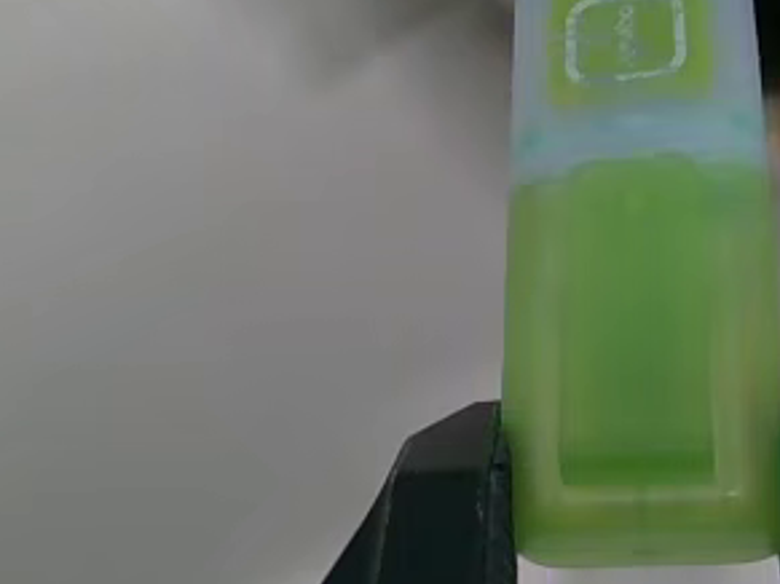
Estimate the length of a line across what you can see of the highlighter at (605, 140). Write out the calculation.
Physical span ≈ 2.5 cm
Edges: (512, 146), (764, 131)
Span in pixels = sqrt((764 - 512)^2 + (146 - 131)^2) = 252 px
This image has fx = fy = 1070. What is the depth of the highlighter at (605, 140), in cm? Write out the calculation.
Depth = focal length * physical span / span in pixels = 1070 * 2.5 / 252 = 10.6 cm
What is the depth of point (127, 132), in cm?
14.3
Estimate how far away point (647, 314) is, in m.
0.093
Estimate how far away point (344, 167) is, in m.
0.153
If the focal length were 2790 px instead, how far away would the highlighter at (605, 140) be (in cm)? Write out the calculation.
Depth = focal length * physical span / span in pixels = 2790 * 2.5 / 252 = 27.7 cm
